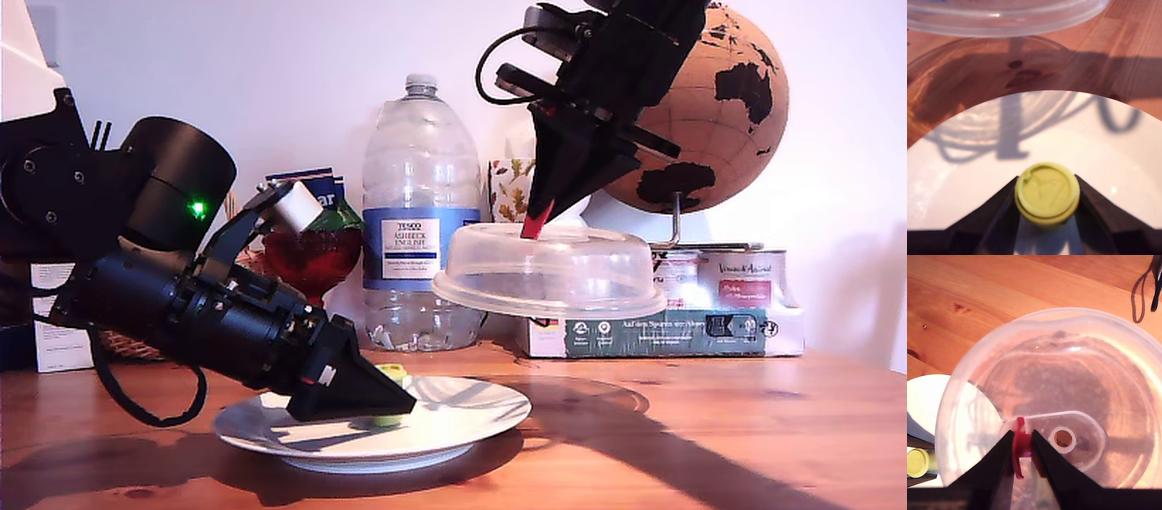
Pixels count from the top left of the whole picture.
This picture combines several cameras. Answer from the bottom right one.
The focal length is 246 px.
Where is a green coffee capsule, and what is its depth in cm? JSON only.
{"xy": [917, 462], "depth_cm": 26.6}
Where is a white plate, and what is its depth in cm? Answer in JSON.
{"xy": [917, 404], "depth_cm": 31.8}
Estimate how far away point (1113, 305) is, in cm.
29.0
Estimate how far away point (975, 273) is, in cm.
35.0
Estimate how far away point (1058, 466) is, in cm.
9.1
